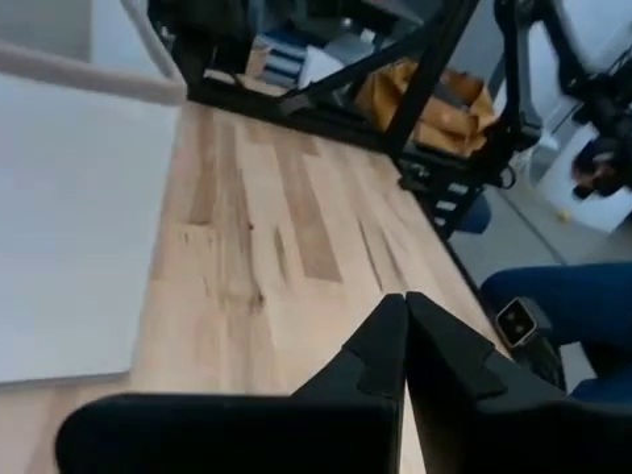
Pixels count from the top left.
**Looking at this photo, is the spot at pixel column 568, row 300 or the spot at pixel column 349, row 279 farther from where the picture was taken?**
the spot at pixel column 568, row 300

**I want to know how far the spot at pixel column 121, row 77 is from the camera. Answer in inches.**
8.1 inches

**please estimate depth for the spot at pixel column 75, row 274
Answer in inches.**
9.7 inches

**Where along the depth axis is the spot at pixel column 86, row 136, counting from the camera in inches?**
8.2 inches

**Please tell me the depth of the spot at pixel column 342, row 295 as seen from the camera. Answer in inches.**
17.0 inches

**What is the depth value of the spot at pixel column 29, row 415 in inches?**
10.1 inches

